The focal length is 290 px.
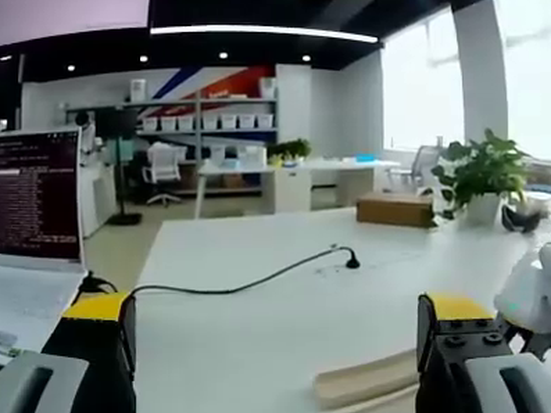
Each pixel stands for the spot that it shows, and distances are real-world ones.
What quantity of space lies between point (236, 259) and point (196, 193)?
4.707 meters

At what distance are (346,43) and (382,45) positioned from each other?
2.506ft

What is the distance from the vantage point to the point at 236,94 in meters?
5.523

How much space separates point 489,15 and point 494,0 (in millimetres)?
198

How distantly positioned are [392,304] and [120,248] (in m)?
3.072

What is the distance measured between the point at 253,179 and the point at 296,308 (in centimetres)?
491.9

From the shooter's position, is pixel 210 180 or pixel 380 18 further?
pixel 210 180

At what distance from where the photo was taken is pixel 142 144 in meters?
5.263

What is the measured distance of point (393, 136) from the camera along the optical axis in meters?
4.273

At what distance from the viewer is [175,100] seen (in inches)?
207.83

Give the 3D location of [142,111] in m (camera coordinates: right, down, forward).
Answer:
(-2.725, -1.835, 5.286)

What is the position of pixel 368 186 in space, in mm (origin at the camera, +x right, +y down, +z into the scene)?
(1114, -225, 3405)

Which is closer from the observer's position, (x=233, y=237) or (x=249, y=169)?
(x=233, y=237)

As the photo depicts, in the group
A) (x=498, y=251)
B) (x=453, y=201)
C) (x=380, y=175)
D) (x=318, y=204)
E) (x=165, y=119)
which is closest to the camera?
(x=498, y=251)

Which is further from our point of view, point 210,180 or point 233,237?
point 210,180

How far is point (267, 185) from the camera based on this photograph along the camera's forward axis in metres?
3.657

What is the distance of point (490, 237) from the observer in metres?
0.817

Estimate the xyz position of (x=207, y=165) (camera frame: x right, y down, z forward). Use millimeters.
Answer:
(-879, -513, 3691)

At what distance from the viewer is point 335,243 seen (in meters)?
0.920

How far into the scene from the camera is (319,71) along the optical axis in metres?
5.578

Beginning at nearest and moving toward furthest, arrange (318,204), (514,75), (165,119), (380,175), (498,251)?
(498,251)
(514,75)
(380,175)
(318,204)
(165,119)

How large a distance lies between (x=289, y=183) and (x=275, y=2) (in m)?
2.464

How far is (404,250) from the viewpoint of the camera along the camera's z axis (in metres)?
0.825
